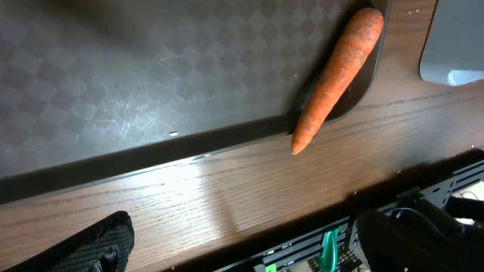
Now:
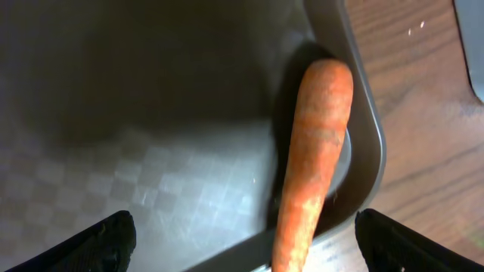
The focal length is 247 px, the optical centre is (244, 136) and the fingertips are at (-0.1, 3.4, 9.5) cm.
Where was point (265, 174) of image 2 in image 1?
[302, 75]
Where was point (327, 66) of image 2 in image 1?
[375, 13]
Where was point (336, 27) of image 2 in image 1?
out of view
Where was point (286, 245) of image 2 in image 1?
[312, 117]
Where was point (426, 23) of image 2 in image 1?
[419, 11]
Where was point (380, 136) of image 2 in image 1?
[374, 71]
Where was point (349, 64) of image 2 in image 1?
[384, 17]
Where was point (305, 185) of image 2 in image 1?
[337, 82]
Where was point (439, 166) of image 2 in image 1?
[384, 105]
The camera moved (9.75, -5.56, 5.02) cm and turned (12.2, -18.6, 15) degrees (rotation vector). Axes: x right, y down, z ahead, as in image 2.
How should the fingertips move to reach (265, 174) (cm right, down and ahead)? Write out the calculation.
In image 1: (302, 75)
Lens distortion: small
With the camera's turn undone = (302, 75) rotated by (-12.2, 18.6, -15) degrees = (379, 99)
Parallax in x = 379 - 265 = 114 px
Pixels from centre = 379 - 244 = 135 px
Depth = (focal length · move right - pixels from centre · move ahead) / parallax = (247 · 9.75 - 135 · 5.02) / 114 = (2408.25 - 677.7) / 114 = 1730.55 / 114 = 15.2 cm
Right of the camera = (x - centre x) · depth / focal length = (265 - 244) · 15.2 / 247 = 1.3 cm
Down from the camera = (y - centre y) · depth / focal length = (174 - 136) · 15.2 / 247 = 2.3 cm
From the fingertips = (right, down, depth) - fingertips = (1.3, 2.3, 15.2) - (-0.1, 3.4, 9.5) = (1.4, -1.1, 5.7) cm
Between the fingers? no
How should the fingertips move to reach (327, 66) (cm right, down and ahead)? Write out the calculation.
In image 1: (375, 13)
Lens distortion: small
With the camera's turn undone = (375, 13) rotated by (-12.2, 18.6, -15) degrees = (441, 10)
Parallax in x = 441 - 327 = 114 px
Pixels from centre = 441 - 244 = 197 px
Depth = (focal length · move right - pixels from centre · move ahead) / parallax = (247 · 9.75 - 197 · 5.02) / 114 = (2408.25 - 988.94) / 114 = 1419.31 / 114 = 12.5 cm
Right of the camera = (x - centre x) · depth / focal length = (327 - 244) · 12.5 / 247 = 4.2 cm
Down from the camera = (y - centre y) · depth / focal length = (66 - 136) · 12.5 / 247 = -3.5 cm
From the fingertips = (right, down, depth) - fingertips = (4.2, -3.5, 12.5) - (-0.1, 3.4, 9.5) = (4.3, -6.9, 3.0) cm
Between the fingers? no
